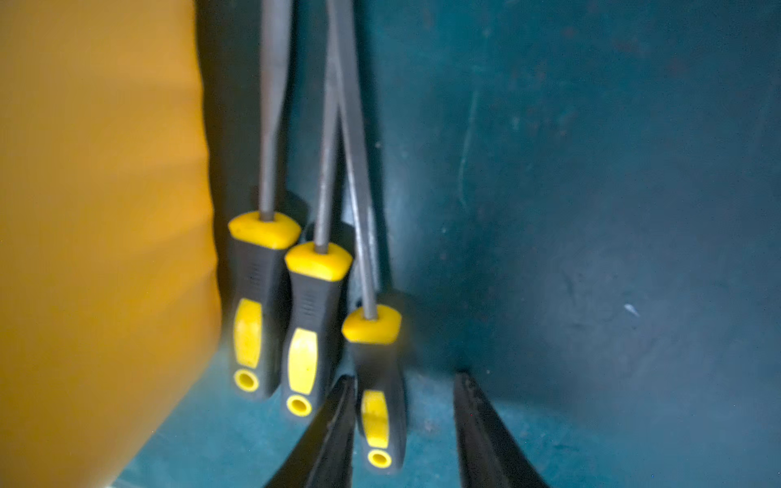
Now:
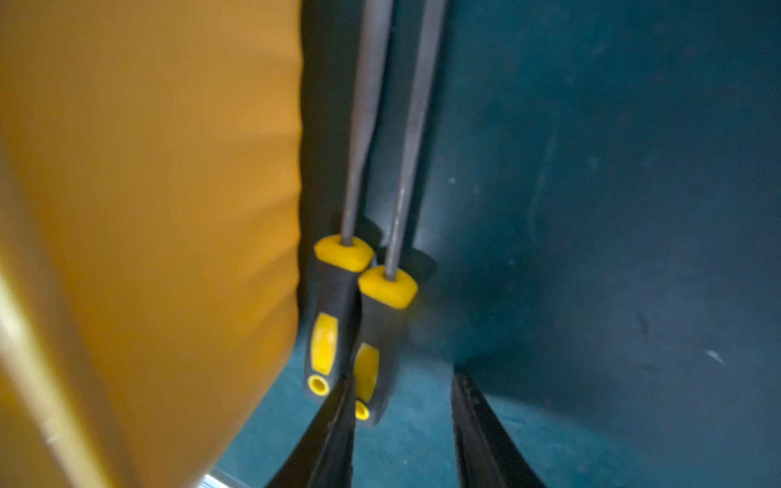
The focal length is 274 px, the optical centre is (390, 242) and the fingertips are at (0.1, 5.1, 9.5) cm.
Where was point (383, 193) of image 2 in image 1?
[306, 162]
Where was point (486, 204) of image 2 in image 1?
[415, 170]
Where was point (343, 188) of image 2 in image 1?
[257, 155]
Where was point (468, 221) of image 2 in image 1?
[398, 188]
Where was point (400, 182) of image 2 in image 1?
[323, 142]
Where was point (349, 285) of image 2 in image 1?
[273, 265]
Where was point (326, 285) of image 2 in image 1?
[246, 267]
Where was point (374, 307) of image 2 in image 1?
[305, 284]
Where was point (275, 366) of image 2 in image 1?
[197, 363]
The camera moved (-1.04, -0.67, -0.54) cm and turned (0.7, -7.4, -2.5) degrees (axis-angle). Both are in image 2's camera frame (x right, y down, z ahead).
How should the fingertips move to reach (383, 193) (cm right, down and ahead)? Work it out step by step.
Match in image 1: (306, 162)
Lens distortion: small
Corrected for the turn = (306, 162) rotated by (-0.7, 7.4, 2.5) degrees = (347, 165)
Parallax in x = 347 - 383 = -36 px
Pixels from centre = 347 - 390 = -43 px
Depth = (focal length * move right - pixels from centre * move ahead) / parallax = (274 * (-1.04) - (-43) * (-0.54)) / (-36) = (-284.96 - 23.22) / (-36) = -308.18 / (-36) = 8.6 cm
Right of the camera = (x - centre x) * depth / focal length = (383 - 390) * 8.6 / 274 = -0.2 cm
Down from the camera = (y - centre y) * depth / focal length = (193 - 242) * 8.6 / 274 = -1.5 cm
From the fingertips = (right, down, depth) - fingertips = (-0.2, -1.5, 8.6) - (0.1, 5.1, 9.5) = (-0.3, -6.6, -0.9) cm
Between the fingers? no
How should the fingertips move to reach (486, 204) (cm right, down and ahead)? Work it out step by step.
Match in image 1: (415, 170)
Lens distortion: small
Corrected for the turn = (415, 170) rotated by (-0.7, 7.4, 2.5) degrees = (454, 174)
Parallax in x = 454 - 486 = -32 px
Pixels from centre = 454 - 390 = 64 px
Depth = (focal length * move right - pixels from centre * move ahead) / parallax = (274 * (-1.04) - 64 * (-0.54)) / (-32) = (-284.96 - (-34.56)) / (-32) = -250.4 / (-32) = 7.8 cm
Right of the camera = (x - centre x) * depth / focal length = (486 - 390) * 7.8 / 274 = 2.7 cm
Down from the camera = (y - centre y) * depth / focal length = (204 - 242) * 7.8 / 274 = -1.1 cm
From the fingertips = (right, down, depth) - fingertips = (2.7, -1.1, 7.8) - (0.1, 5.1, 9.5) = (2.6, -6.2, -1.7) cm
Between the fingers? no
